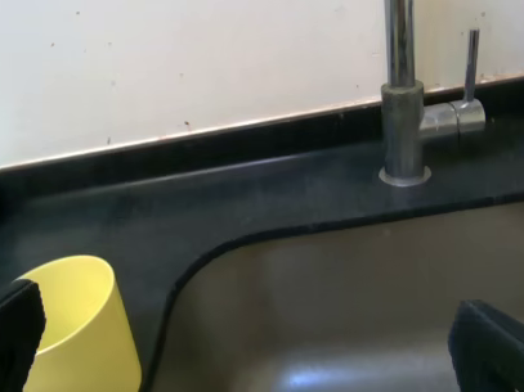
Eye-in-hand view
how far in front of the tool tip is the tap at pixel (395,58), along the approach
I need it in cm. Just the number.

29.9

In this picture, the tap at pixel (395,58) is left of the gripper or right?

right

